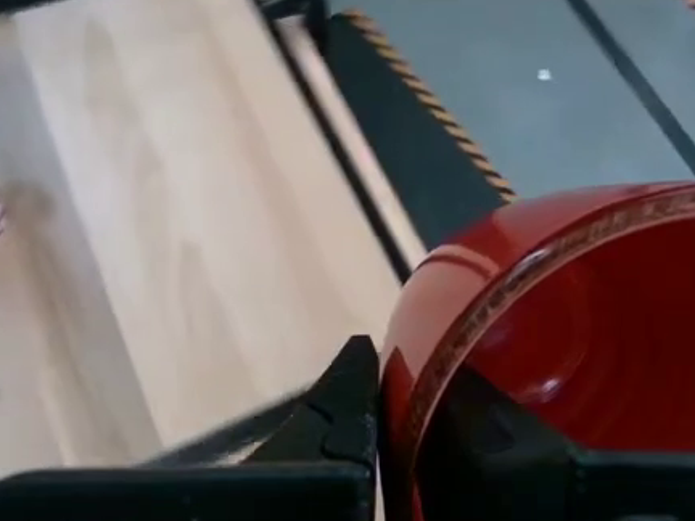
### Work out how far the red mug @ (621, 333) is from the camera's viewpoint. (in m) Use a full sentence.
The camera sees the red mug @ (621, 333) at a depth of 0.134 m.

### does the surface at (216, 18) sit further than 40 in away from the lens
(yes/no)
no

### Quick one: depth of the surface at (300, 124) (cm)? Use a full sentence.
In camera coordinates, the surface at (300, 124) has a depth of 43.1 cm.

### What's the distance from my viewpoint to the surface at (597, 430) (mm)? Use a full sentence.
The camera is separated from the surface at (597, 430) by 132 mm.

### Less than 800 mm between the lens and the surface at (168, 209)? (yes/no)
yes

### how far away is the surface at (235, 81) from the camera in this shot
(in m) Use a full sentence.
The distance between the lens and the surface at (235, 81) is 0.438 m.

